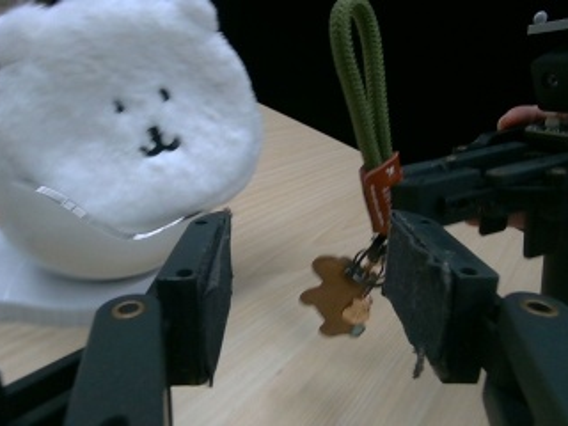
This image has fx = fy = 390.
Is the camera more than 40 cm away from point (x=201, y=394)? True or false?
False.
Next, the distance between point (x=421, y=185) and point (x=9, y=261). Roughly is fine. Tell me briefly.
Close to 25 cm.
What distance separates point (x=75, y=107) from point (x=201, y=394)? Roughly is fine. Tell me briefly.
That's roughly 17 cm.
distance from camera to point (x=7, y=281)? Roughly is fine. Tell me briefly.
Roughly 23 cm from the viewpoint.
